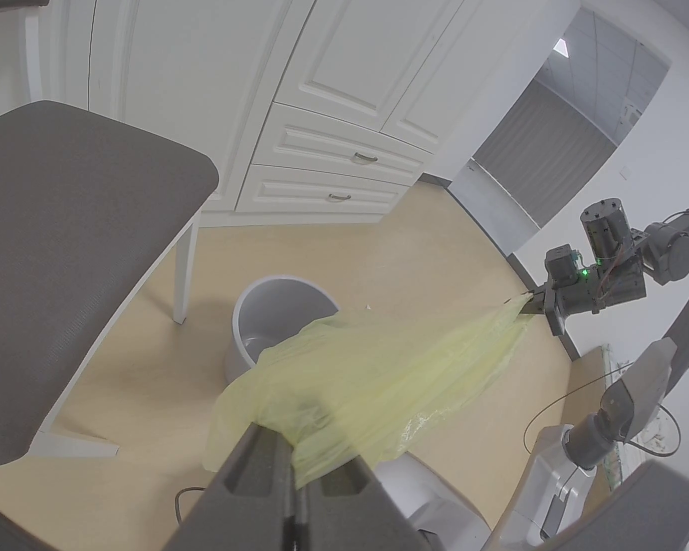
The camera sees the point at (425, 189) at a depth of 222.7 centimeters.
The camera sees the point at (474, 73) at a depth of 74.9 centimeters.
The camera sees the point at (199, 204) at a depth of 25.5 centimeters.
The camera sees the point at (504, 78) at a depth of 169.3 centimeters.
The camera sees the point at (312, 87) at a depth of 54.2 centimeters.
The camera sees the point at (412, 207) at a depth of 177.0 centimeters.
